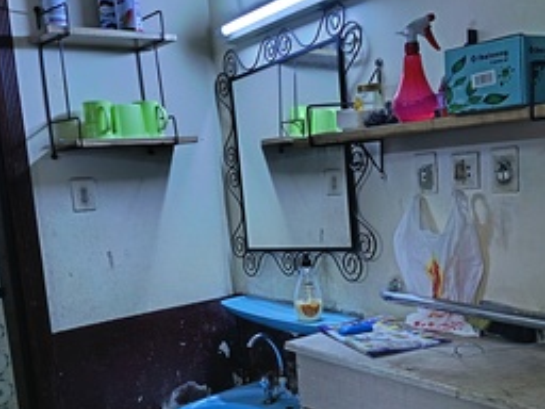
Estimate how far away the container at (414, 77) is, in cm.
146.5
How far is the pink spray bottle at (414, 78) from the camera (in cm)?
146.5
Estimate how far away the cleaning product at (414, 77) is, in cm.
146.5
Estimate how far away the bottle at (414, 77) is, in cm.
146.5
